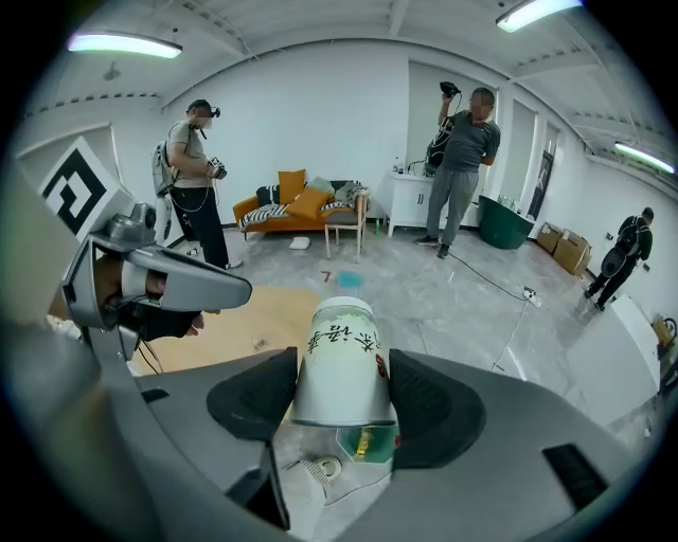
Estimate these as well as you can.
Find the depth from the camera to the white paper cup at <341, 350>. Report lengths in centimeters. 8.8 centimeters.
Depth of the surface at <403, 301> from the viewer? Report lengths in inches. 45.8 inches.
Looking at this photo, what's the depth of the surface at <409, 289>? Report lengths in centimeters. 125.9 centimeters.
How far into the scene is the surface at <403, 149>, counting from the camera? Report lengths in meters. 1.739 meters.
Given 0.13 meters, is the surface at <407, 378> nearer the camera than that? Yes.
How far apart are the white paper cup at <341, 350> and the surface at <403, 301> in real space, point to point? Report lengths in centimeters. 117.9 centimeters.
